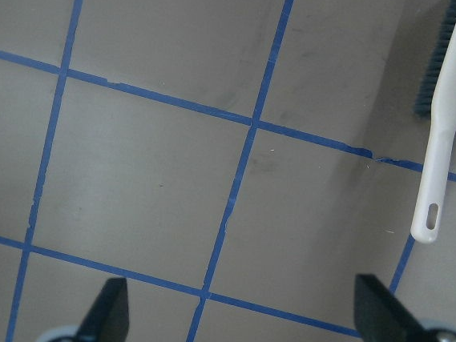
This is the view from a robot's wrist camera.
Robot, how far forward along the gripper's axis is the handle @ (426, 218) from your fingertips?
=> 8.9 in
Gripper needs to go left or right to reach the handle?
=> Right
